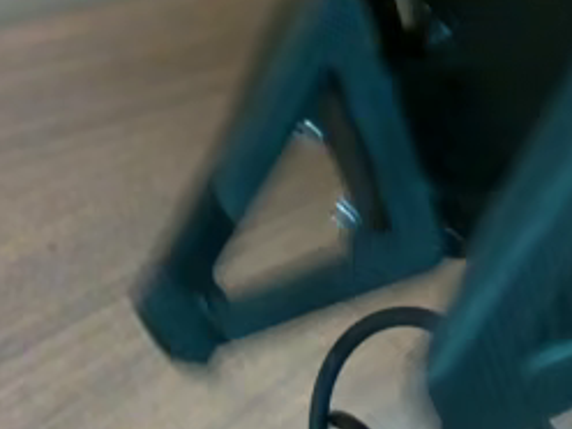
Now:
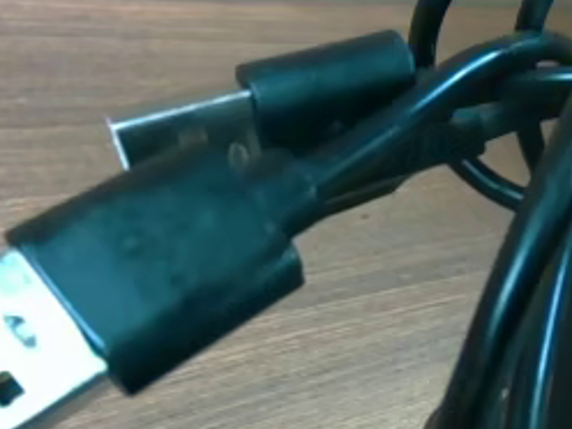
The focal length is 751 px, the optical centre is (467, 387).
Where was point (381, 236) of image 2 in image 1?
[78, 260]
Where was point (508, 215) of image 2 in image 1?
hidden
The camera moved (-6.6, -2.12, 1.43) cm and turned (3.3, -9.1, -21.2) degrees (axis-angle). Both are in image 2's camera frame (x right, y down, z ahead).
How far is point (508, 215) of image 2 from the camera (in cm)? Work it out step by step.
In image 1: hidden, so can't triangulate
Depth ≈ 49.9 cm
